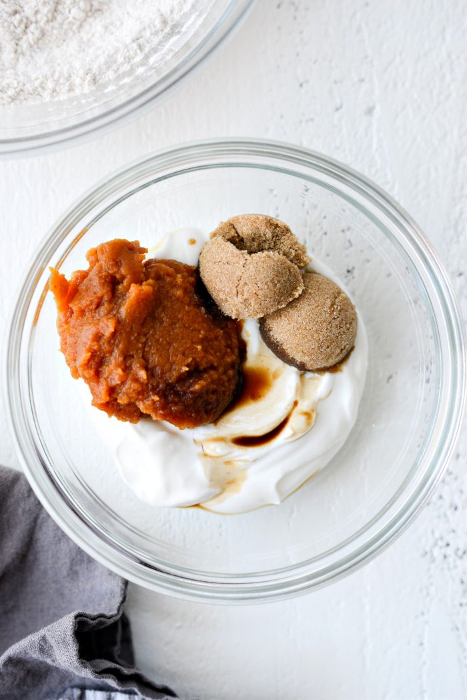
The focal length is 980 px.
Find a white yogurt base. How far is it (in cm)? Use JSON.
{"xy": [213, 446], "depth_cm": 43.3}
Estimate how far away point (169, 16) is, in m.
0.472
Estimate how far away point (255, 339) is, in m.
0.440
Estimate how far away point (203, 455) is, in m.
0.434
